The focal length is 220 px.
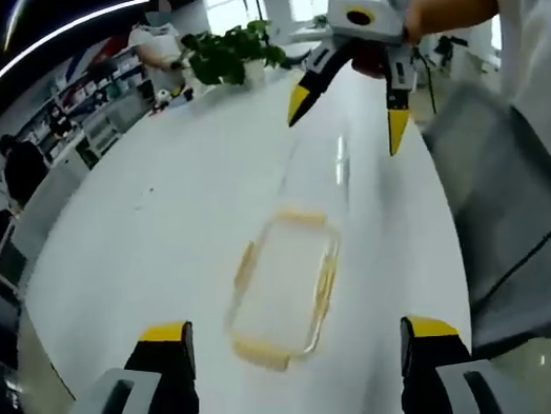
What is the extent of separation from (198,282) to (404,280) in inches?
10.56

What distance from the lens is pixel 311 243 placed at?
0.287 metres

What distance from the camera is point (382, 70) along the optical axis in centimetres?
21.7

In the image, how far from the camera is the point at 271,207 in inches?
13.57

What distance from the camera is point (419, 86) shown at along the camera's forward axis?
2.429 meters

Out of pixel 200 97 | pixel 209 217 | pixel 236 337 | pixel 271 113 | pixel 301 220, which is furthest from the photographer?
pixel 200 97

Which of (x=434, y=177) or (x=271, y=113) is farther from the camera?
(x=271, y=113)

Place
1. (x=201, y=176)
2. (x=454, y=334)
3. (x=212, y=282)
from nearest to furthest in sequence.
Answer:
(x=454, y=334) → (x=212, y=282) → (x=201, y=176)

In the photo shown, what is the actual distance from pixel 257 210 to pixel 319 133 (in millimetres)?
233

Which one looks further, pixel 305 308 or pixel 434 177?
pixel 434 177

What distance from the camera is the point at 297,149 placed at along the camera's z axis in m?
0.434

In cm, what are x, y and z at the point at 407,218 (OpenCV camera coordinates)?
(18.7, 1.5, 27.8)

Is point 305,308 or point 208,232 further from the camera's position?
point 208,232

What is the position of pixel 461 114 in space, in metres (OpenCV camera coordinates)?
(0.357, -0.192, 0.297)

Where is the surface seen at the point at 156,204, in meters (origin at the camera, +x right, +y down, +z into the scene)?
(-0.249, -0.007, 0.417)

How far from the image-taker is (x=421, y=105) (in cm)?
203.9

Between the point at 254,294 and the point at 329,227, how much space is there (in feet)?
0.440

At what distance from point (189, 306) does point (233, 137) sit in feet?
1.291

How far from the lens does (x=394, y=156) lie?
1.204ft

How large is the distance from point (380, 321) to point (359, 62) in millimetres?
310

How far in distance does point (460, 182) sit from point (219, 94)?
876 millimetres

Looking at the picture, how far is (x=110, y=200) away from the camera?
489mm

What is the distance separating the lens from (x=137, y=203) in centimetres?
44.1
